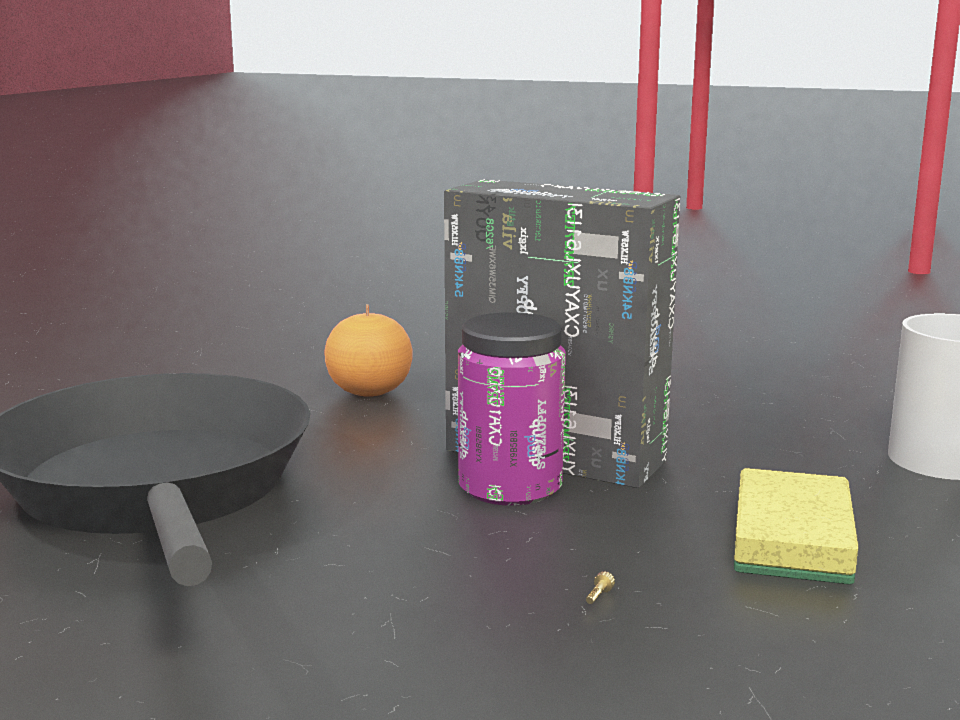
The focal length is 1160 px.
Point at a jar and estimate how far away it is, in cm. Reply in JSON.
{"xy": [511, 408], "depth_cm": 80.7}
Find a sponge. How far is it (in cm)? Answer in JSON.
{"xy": [795, 527], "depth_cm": 74.0}
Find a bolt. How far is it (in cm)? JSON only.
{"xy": [601, 585], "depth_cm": 70.5}
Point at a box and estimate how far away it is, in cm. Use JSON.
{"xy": [593, 297], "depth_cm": 84.0}
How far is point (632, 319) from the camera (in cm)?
83.0
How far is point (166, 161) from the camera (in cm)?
258.9
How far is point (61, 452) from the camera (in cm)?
92.0
